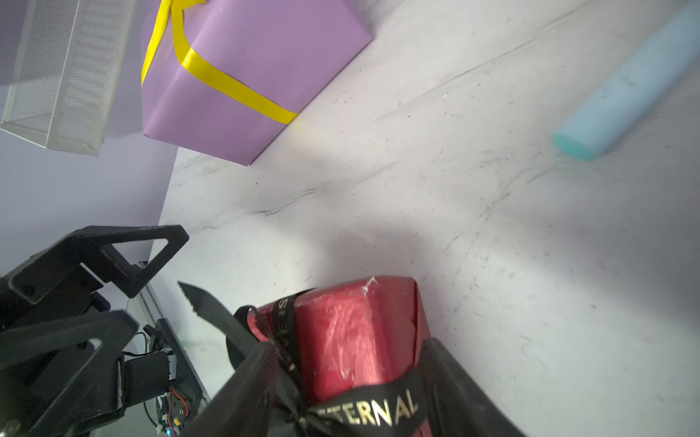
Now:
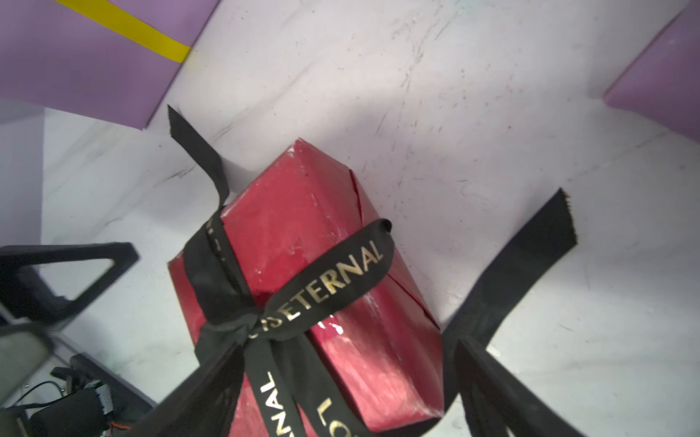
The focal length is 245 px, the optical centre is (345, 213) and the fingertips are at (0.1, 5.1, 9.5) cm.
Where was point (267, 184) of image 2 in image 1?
[339, 305]
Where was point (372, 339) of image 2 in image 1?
out of view
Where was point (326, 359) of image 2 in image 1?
out of view
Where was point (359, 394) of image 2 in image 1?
out of view
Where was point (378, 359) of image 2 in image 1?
out of view
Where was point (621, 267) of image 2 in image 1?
out of view
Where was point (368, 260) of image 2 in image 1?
[400, 412]
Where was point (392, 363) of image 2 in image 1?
out of view
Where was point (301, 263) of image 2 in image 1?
[349, 388]
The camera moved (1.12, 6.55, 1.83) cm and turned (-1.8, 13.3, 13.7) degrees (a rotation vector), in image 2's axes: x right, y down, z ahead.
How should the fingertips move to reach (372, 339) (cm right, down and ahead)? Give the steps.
In image 1: out of view, so can't triangulate
Estimated depth ≈ 11.1 cm
Right of the camera ≈ 1.2 cm
Down from the camera ≈ 5.3 cm
From the fingertips = (right, down, depth) − fingertips = (1.2, 5.3, 11.1) − (0.1, 5.1, 9.5) = (1.1, 0.2, 1.6) cm
Would closing now pinch that exact spot? maybe
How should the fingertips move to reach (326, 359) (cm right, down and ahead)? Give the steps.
In image 1: out of view, so can't triangulate
Estimated depth ≈ 12.0 cm
Right of the camera ≈ -0.9 cm
Down from the camera ≈ 6.7 cm
From the fingertips = (right, down, depth) − fingertips = (-0.9, 6.7, 12.0) − (0.1, 5.1, 9.5) = (-1.0, 1.6, 2.5) cm
Would closing now pinch that exact spot? no
